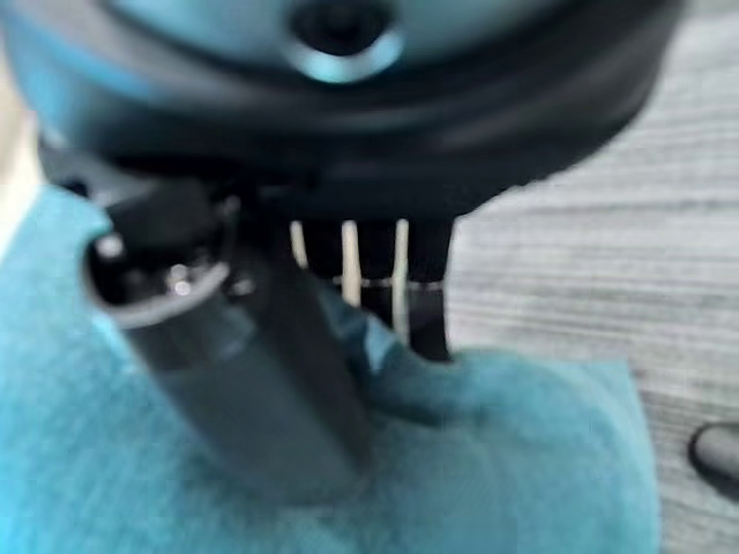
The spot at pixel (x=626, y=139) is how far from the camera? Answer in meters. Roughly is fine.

0.40 m.

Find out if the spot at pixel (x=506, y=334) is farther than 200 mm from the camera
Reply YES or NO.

YES.

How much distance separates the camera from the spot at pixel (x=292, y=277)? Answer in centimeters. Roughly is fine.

7 cm.

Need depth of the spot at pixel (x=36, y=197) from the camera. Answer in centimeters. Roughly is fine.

9 cm.

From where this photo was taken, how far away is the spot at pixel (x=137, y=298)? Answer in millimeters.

63 mm.

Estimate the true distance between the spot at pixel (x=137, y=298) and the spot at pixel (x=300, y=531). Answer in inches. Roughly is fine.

3 in.

